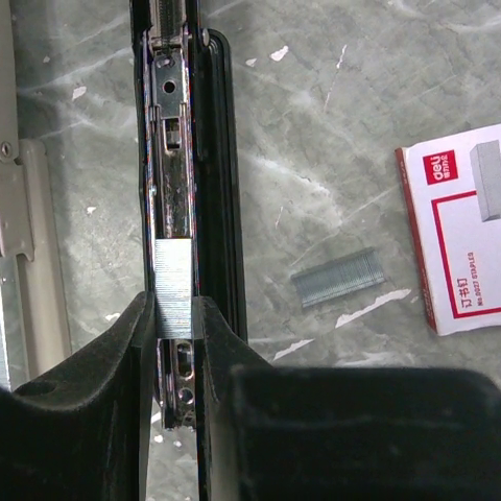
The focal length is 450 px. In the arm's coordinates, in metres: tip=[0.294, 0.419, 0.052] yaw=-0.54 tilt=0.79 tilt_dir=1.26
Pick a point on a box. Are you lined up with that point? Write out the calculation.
Box: pixel (471, 188)
Where the gripper would land if it went straight down: (177, 305)
Error right in the picture ≈ 0.094 m
Error up in the picture ≈ 0.039 m
Picture right, in the arm's axes = (cos(yaw), sin(yaw)) = (cos(-0.54), sin(-0.54)) = (0.858, -0.514)
Picture up, in the arm's axes = (-sin(yaw), cos(yaw)) = (0.514, 0.858)
Move = error right × picture right + error up × picture up = 0.094 × (0.858, -0.514) + 0.039 × (0.514, 0.858) = (0.101, -0.015) m
Goal = tip + move = (0.294, 0.419) + (0.101, -0.015) = (0.395, 0.404) m
Length of the move = √(0.101² + (-0.015)²) = 0.102 m
Lined up (within 0.02 m)? 0.102 ≥ 0.02, so no
